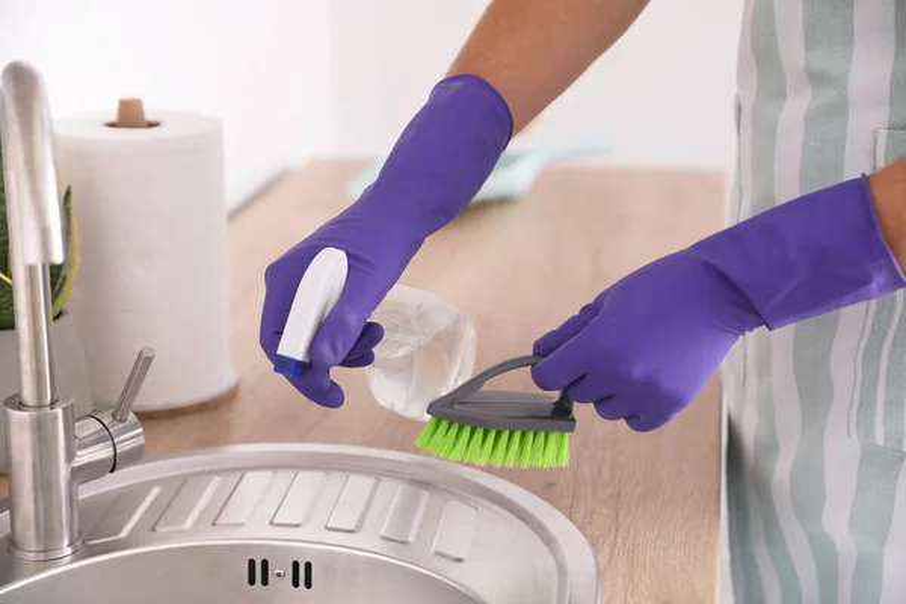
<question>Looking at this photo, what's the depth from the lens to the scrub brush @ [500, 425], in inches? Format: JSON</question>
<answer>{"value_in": 59.0}</answer>
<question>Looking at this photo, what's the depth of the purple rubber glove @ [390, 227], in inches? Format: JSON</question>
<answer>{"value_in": 61.5}</answer>
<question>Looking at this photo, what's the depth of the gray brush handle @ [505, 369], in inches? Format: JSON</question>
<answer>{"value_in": 58.3}</answer>
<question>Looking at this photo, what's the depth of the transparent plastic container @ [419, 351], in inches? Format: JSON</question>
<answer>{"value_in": 63.2}</answer>
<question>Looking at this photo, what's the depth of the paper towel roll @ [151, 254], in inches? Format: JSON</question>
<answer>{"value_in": 65.1}</answer>
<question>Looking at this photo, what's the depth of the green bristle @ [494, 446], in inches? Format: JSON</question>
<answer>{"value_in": 61.8}</answer>
